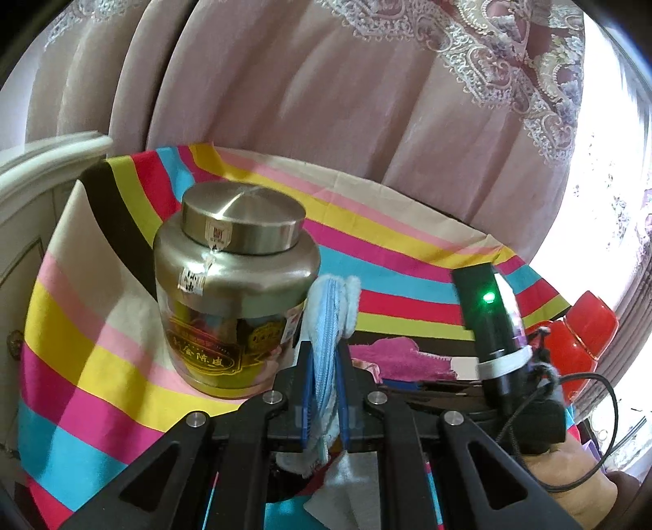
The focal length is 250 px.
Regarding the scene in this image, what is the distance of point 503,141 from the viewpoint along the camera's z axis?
0.418 m

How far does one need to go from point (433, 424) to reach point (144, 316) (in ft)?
0.832

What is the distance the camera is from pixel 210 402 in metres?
0.196

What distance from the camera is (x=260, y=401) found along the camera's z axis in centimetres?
7.4

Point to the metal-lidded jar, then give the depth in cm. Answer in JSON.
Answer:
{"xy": [232, 285], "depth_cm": 14.3}

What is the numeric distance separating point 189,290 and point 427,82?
0.554 meters

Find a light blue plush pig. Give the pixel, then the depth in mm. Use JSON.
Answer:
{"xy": [330, 321], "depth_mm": 119}

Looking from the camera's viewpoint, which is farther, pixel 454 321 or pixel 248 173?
pixel 454 321

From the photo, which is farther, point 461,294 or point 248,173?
point 248,173

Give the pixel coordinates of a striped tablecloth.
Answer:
[82, 326]

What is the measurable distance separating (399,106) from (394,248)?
0.988 ft

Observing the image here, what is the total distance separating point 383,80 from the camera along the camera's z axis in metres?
0.347

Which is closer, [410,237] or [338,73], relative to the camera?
[338,73]

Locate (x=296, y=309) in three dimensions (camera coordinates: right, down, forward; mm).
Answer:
(-18, 21, 181)

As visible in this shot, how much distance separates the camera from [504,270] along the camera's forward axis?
1.859 feet

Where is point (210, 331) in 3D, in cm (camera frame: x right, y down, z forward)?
(-7.3, 3.4, 15.3)

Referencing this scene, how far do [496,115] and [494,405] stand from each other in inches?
23.56

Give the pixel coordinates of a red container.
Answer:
(578, 342)

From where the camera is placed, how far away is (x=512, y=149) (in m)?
0.431

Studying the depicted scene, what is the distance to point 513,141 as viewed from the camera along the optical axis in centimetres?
41.9

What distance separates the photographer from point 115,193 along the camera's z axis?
0.176m
